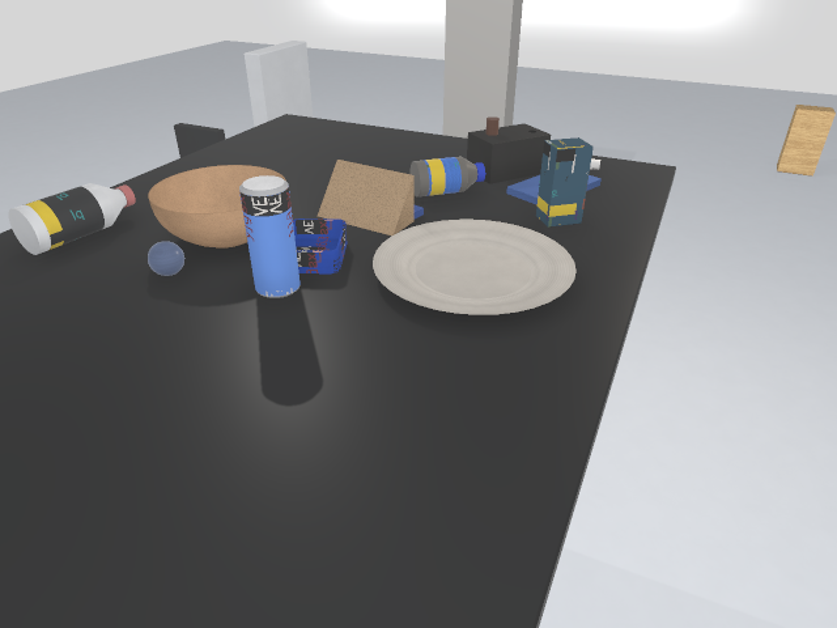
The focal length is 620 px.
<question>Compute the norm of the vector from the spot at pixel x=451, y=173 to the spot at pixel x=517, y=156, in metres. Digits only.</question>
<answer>0.143</answer>
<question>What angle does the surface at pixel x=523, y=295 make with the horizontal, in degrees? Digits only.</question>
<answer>14</answer>
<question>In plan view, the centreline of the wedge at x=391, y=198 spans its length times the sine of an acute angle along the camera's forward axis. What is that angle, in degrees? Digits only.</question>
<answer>31</answer>
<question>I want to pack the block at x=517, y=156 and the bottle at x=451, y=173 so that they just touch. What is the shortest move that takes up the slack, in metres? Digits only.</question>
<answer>0.021</answer>
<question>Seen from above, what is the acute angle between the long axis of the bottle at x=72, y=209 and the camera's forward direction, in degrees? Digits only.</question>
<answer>33</answer>
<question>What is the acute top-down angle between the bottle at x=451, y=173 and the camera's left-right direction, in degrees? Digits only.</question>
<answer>17</answer>
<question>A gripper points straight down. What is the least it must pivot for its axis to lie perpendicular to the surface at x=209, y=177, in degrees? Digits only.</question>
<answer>82</answer>
